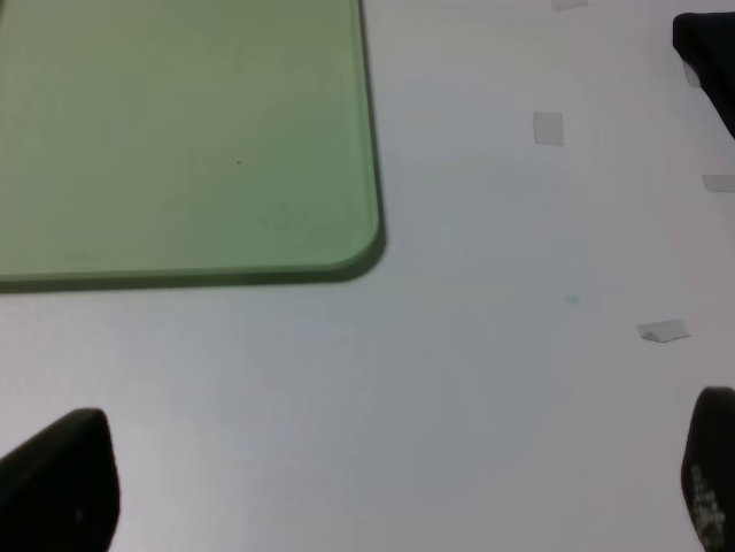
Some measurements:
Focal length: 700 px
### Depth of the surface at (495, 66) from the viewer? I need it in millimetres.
About 515 millimetres.

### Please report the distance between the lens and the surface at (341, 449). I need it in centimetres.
I'd estimate 36.3 centimetres.

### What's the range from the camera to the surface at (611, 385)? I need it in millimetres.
The depth is 388 millimetres.

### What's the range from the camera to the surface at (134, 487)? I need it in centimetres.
Looks like 34.8 centimetres.

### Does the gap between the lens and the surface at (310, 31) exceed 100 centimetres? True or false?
False.

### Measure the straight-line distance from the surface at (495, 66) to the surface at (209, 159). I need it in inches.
Estimated: 8.7 inches.

